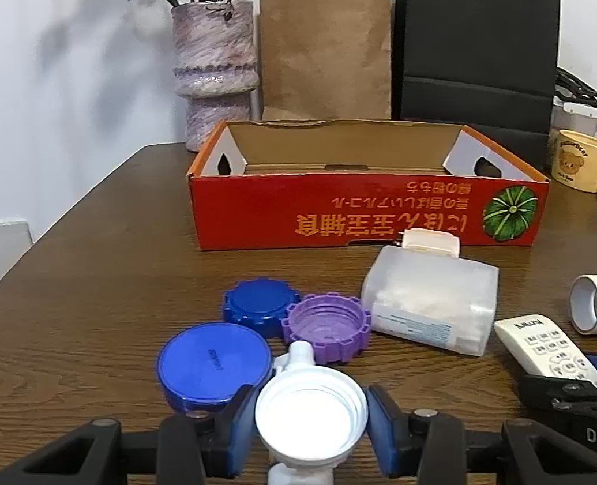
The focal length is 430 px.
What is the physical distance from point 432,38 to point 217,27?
307 mm

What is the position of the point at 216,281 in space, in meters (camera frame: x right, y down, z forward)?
(-0.065, 0.030, 0.333)

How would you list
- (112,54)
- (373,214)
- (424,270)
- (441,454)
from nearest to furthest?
1. (441,454)
2. (424,270)
3. (373,214)
4. (112,54)

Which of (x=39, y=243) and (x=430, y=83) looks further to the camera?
(x=430, y=83)

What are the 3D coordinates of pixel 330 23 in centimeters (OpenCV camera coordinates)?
(4.6, -34.0, 60.3)

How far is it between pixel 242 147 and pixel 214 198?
0.22m

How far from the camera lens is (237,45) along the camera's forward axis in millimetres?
581

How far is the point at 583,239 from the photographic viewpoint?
40.8cm

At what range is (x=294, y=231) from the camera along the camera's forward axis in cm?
36.7

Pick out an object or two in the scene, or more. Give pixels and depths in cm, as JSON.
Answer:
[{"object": "white cap", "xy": [311, 418], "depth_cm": 12.9}, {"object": "small white bottle", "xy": [300, 482], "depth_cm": 15.0}, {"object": "desk", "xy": [85, 309], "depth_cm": 30.2}]

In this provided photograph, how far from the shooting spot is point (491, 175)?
0.46m

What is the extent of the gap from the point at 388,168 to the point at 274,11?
1.032ft

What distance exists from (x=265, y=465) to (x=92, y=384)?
12.1cm

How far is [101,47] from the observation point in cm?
67.7

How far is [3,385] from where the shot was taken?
0.739 feet

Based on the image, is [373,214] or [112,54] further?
[112,54]

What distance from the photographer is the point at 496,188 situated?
351 millimetres

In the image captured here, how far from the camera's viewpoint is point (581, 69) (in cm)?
64.5
